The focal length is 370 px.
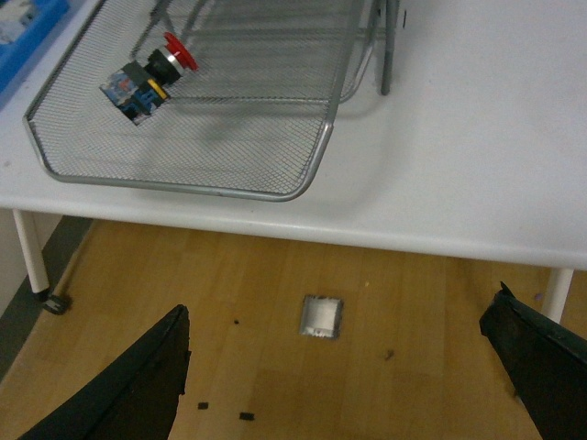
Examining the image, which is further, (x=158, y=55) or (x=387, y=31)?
(x=387, y=31)

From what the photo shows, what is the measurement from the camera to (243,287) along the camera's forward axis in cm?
116.9

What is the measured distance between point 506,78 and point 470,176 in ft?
0.453

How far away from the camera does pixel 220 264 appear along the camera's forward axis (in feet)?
4.029

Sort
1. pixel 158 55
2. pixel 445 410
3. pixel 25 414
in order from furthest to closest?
pixel 25 414, pixel 445 410, pixel 158 55

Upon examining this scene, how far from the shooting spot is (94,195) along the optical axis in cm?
40.8

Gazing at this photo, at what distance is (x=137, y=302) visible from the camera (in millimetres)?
1211

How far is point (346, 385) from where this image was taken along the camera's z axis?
96.8 cm

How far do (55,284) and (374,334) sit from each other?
1118 mm

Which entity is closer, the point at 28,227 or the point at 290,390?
the point at 290,390

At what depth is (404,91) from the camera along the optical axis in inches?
15.83

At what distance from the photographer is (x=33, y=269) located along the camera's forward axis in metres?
1.188

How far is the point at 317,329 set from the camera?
1058 millimetres

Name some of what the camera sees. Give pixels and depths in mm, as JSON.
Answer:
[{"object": "square floor plate", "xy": [322, 316], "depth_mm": 1075}, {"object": "table leg", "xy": [30, 252], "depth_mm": 1170}]

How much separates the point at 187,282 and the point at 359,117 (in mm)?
973

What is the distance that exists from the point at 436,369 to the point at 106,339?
99.8cm

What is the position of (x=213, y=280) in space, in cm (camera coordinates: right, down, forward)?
(-26.5, 18.3, 120.3)

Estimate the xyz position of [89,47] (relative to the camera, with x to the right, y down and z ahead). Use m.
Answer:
(-0.194, -0.168, 0.342)
